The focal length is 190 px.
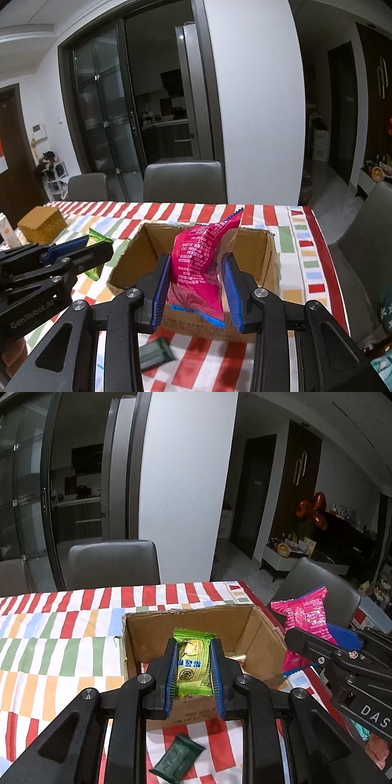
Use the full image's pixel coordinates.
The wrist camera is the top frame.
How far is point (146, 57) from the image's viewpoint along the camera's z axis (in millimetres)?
2775

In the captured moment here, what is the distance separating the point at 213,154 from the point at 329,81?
2762 millimetres

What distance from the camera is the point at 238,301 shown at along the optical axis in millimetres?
72

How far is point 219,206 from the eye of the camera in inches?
25.02

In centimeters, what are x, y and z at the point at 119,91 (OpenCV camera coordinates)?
(-67.3, -94.2, 136.6)

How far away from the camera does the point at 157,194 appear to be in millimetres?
807

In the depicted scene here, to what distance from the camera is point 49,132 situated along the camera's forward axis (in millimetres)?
1633

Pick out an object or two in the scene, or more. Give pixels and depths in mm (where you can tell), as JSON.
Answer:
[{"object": "small carton", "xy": [7, 231]}, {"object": "pink snack bag", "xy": [201, 265], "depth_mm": 104}, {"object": "open cardboard box", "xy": [264, 256]}, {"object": "dark green packet", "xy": [156, 353], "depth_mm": 230}, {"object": "golden box", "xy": [41, 226], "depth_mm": 519}]

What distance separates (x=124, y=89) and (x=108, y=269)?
57.80 inches

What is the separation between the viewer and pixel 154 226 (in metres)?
0.331

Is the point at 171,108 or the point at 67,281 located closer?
the point at 67,281

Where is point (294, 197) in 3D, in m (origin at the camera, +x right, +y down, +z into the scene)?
(0.777, 0.009, 1.332)

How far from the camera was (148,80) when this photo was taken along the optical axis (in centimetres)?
304.0

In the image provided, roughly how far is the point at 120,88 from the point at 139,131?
45.9 centimetres

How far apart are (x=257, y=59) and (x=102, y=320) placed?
1.346 m

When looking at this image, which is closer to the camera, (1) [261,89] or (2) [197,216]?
(2) [197,216]

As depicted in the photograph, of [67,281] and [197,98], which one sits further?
[197,98]

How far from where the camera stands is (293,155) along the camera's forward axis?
1180 mm
